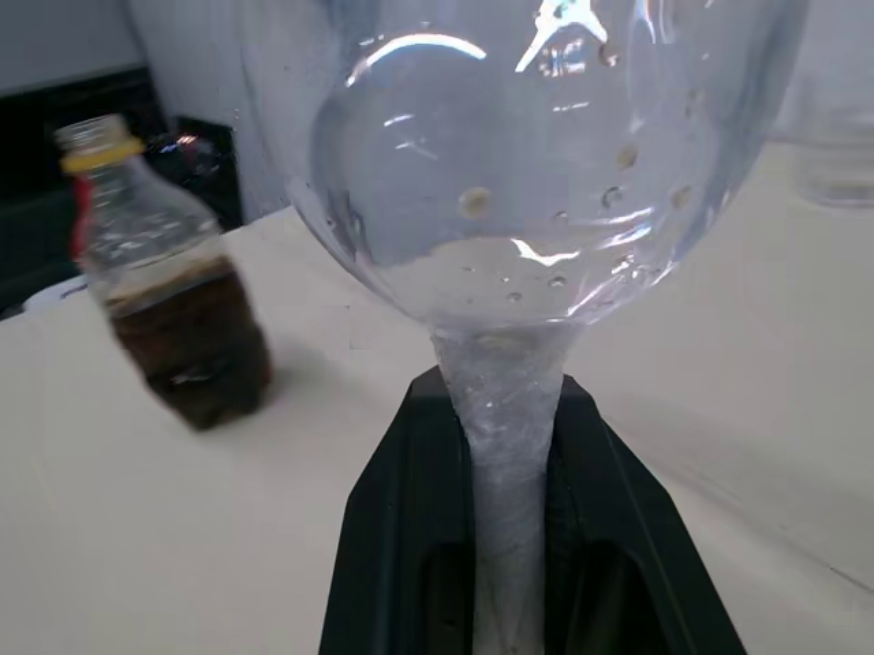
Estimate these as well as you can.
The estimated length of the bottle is 168 mm.
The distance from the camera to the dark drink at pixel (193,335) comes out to 287 mm.
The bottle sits 270 mm from the camera.
